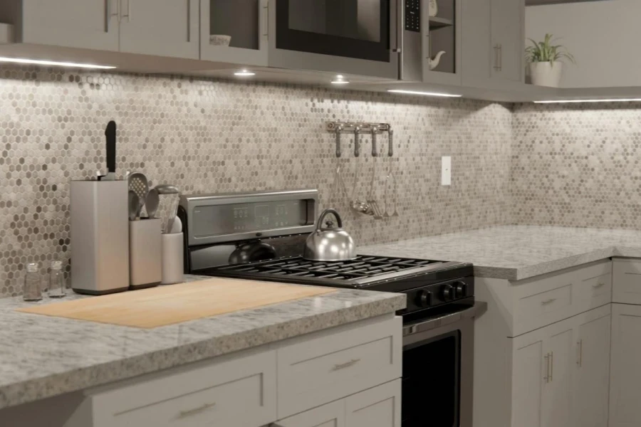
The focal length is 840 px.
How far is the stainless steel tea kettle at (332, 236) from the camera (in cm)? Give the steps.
Endpoints: (329, 208), (329, 261)
Real span: about 17.8 cm
Span in pixels = 261 - 208 = 53 px
Depth = focal length * real span / span in pixels = 840 * 17.8 / 53 = 282.1 cm
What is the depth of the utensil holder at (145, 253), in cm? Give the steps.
Endpoints: (145, 218), (145, 287)
Real span: about 18.8 cm
Span in pixels = 287 - 218 = 69 px
Depth = focal length * real span / span in pixels = 840 * 18.8 / 69 = 228.9 cm
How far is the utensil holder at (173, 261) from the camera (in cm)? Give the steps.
Endpoints: (172, 233), (172, 284)
Real span: about 14.4 cm
Span in pixels = 284 - 233 = 51 px
Depth = focal length * real span / span in pixels = 840 * 14.4 / 51 = 237.2 cm
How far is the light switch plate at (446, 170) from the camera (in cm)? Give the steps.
Endpoints: (446, 155), (445, 185)
Real span: about 14.1 cm
Span in pixels = sqrt((446 - 445)^2 + (185 - 155)^2) = 30 px
Depth = focal length * real span / span in pixels = 840 * 14.1 / 30 = 394.8 cm
